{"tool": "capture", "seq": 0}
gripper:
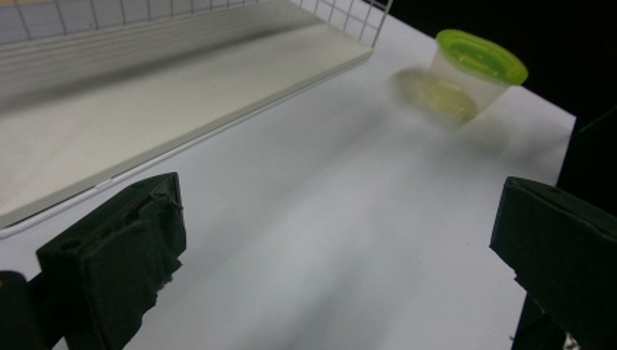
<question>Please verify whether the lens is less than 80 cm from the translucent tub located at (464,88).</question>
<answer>Yes.</answer>
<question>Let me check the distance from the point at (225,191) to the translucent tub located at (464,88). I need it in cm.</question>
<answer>27.9</answer>
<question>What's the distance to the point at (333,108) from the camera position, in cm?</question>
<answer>31.8</answer>
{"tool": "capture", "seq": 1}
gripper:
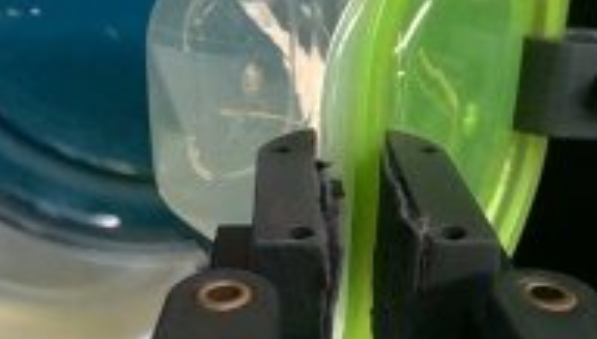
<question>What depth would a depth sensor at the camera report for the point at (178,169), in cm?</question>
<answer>16.6</answer>
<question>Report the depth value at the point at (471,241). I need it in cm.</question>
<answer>7.6</answer>
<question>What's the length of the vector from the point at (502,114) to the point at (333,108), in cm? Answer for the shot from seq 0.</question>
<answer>23.7</answer>
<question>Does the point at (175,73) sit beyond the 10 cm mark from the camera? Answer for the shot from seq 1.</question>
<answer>Yes.</answer>
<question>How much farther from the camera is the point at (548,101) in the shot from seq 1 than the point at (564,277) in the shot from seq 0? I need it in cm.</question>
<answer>10.0</answer>
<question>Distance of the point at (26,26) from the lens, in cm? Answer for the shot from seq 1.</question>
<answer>20.1</answer>
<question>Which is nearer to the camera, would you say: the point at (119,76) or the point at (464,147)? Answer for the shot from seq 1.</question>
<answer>point at (464,147)</answer>
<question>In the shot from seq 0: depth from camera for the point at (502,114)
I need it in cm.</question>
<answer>39.9</answer>
